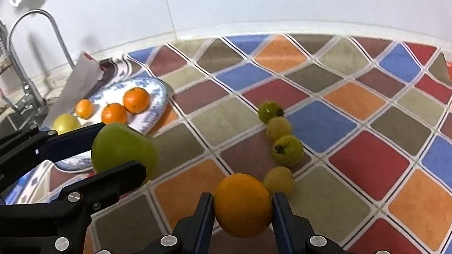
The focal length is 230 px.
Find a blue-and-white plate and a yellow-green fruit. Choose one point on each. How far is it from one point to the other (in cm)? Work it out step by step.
Blue-and-white plate: at (143, 121), depth: about 27.5 cm
Yellow-green fruit: at (279, 128), depth: about 21.4 cm
Gap across the image: about 16.6 cm
Depth gap = 27.5 - 21.4 = 6.1 cm
Straight-line distance = sqrt(gap across the image^2 + depth gap^2) = sqrt(16.6^2 + 6.1^2) = 17.7 cm
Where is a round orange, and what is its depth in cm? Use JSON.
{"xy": [114, 113], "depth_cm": 26.7}
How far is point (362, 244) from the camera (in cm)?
14.3
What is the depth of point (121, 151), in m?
0.127
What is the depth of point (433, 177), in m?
0.166
